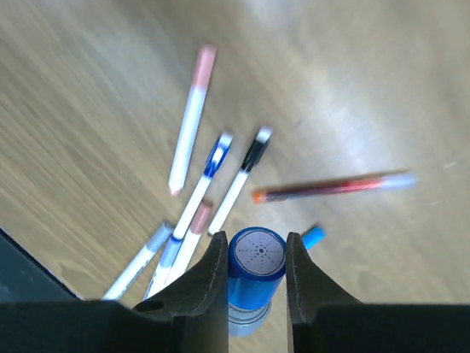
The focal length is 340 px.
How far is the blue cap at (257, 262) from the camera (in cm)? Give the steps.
Physical size ~ 3.4 cm
Edge pixels: (257, 226), (257, 308)
Size in the image = 308 - 226 = 82 px
Distance from the camera = focal length * physical size / size in the image = 340 * 3.4 / 82 = 14.1 cm
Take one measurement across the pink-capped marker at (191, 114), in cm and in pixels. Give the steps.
Physical size ~ 12.5 cm
Edge pixels: (172, 195), (209, 45)
Size in the image = sqrt((209 - 172)**2 + (195 - 45)**2) = 154 px
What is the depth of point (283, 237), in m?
0.320
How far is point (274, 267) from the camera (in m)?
0.127
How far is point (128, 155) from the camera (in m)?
0.286
